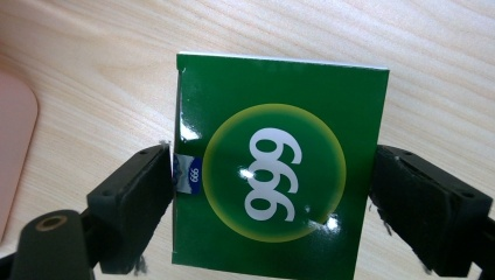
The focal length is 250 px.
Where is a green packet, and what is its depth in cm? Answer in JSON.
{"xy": [279, 117], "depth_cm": 8.2}
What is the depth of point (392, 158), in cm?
8.1
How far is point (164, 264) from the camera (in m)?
0.19
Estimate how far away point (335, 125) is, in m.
0.08
